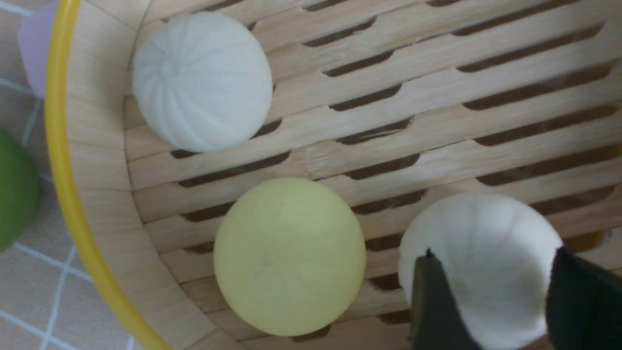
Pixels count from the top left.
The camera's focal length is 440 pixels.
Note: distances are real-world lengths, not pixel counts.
The distance from the spot at column 154, row 171 to the spot at column 291, row 88 is 7.1 cm.
By my estimate, the spot at column 187, row 206 is 19.1 cm from the camera.
Between the spot at column 594, row 159 and the spot at column 154, row 171, the more distant from the lens is the spot at column 154, row 171.
The estimated depth of the spot at column 213, row 190 from the camera is 18.8 cm.
The camera sees the spot at column 282, row 46 at a depth of 18.6 cm.
The picture puts the spot at column 238, row 161 at a depth of 18.6 cm.
